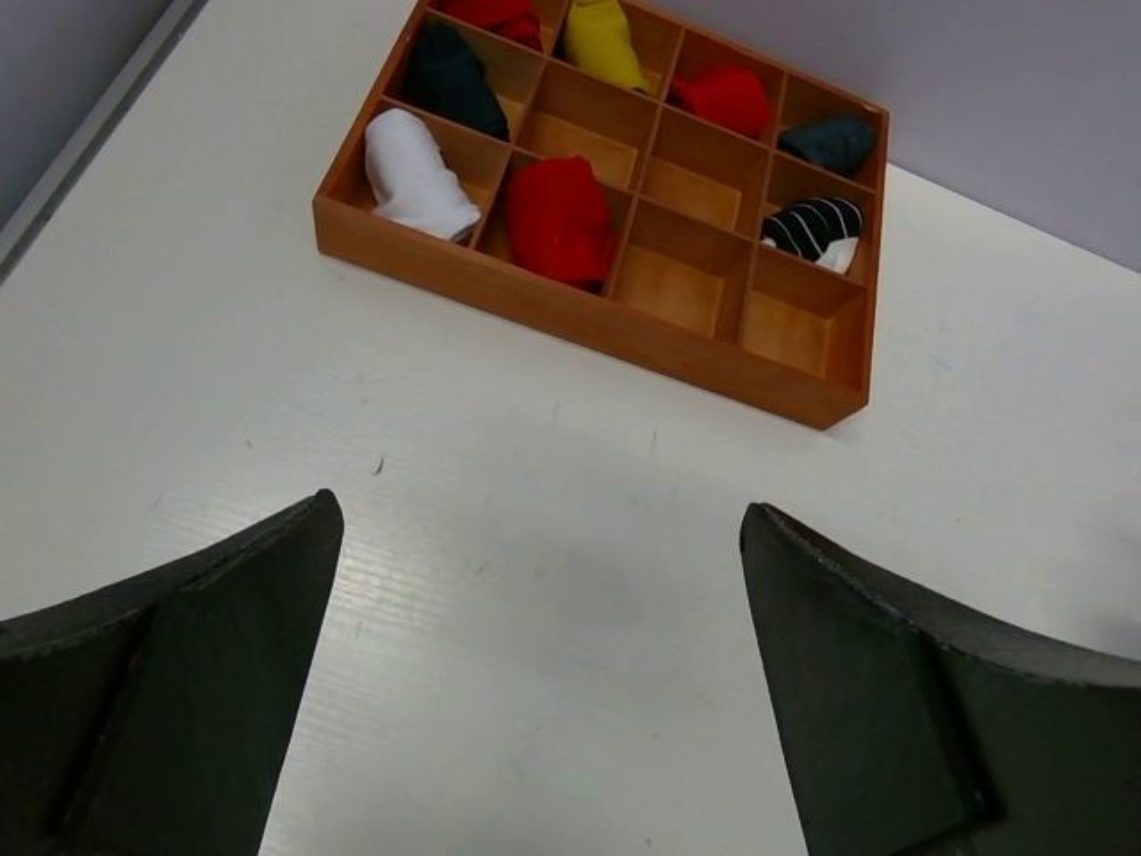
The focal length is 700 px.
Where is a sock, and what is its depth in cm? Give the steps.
Pixel: (418, 191)
Edges: (371, 122), (444, 238)
Size in pixels = √((444 − 371)² + (238 − 122)²) = 137 px
True size ≈ 8.1 cm
Depth = focal length × true size ÷ size in pixels = 700 × 8.1 ÷ 137 = 41.4 cm
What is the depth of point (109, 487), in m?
0.350
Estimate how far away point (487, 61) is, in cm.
46.8
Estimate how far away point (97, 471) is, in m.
0.351
